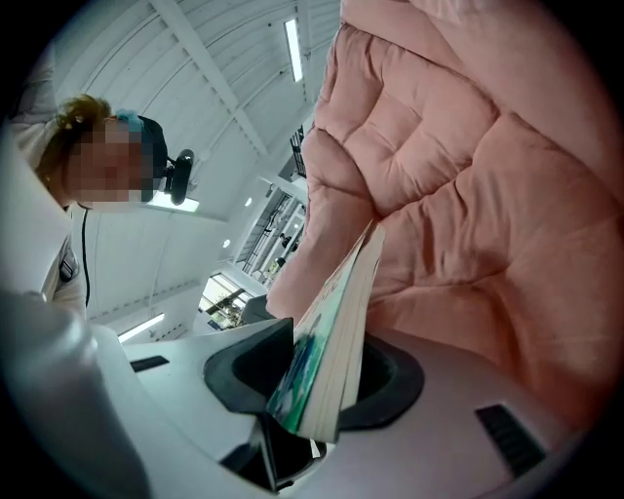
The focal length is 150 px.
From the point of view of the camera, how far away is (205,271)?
344.9 cm

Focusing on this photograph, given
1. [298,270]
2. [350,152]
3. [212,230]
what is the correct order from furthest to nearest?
1. [212,230]
2. [350,152]
3. [298,270]

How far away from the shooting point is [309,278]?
1.025 ft

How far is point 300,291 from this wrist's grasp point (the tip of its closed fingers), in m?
0.205

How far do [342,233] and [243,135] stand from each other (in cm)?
333.4

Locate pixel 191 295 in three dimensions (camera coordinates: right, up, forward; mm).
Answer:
(-3303, -1308, 3185)

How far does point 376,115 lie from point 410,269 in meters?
0.397

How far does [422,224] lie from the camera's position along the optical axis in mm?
232

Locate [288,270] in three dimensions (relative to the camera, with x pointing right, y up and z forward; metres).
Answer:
(-0.062, -0.055, 0.343)

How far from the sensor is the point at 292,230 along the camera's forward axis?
11.371 feet

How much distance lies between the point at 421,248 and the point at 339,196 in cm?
26.7

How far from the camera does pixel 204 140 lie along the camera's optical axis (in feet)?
5.642

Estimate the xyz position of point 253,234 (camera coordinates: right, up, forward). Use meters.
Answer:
(-1.334, 0.288, 3.117)

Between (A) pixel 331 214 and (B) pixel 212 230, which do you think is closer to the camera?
(A) pixel 331 214

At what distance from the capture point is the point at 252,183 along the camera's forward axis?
334.4 centimetres

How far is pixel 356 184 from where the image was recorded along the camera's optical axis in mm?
414

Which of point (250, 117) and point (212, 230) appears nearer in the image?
point (250, 117)

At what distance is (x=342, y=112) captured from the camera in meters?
0.351

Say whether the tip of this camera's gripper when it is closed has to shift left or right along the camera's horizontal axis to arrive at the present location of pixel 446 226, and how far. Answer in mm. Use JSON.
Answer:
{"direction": "right", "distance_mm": 220}

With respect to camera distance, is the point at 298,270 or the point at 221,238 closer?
the point at 298,270

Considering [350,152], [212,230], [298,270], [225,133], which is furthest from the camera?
[212,230]

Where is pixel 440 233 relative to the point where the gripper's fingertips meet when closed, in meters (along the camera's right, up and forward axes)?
(0.214, 0.076, 0.091)

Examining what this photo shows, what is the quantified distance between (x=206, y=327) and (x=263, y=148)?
17.506 ft

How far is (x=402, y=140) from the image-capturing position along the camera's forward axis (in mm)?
277

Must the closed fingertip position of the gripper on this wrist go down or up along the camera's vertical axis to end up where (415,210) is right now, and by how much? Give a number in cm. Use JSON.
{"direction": "up", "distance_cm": 12.8}

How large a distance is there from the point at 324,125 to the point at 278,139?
12.400 feet

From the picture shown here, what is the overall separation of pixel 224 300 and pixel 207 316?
1.059 meters
